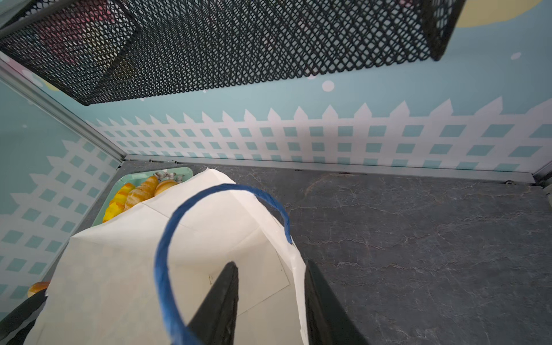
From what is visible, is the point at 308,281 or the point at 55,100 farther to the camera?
the point at 55,100

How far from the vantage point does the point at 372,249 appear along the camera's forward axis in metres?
0.36

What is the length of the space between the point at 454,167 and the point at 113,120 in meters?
0.92

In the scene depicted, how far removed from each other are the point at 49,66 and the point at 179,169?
40.5 cm

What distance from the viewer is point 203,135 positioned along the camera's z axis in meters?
0.55

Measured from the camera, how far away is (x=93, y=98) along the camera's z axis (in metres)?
0.24

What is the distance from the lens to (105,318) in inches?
8.14

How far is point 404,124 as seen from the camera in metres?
0.36

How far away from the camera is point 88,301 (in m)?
0.20

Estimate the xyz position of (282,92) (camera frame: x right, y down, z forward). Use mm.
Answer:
(22, -131, 372)

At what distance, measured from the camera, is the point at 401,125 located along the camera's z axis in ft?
1.19

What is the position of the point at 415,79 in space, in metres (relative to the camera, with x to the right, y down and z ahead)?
(0.220, -0.122, 0.293)

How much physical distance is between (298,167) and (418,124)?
0.26 meters

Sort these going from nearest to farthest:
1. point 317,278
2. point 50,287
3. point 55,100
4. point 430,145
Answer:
point 317,278 < point 50,287 < point 430,145 < point 55,100

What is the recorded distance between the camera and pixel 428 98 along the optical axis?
0.31 m

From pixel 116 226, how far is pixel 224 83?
0.21 meters

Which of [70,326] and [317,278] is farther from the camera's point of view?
[70,326]
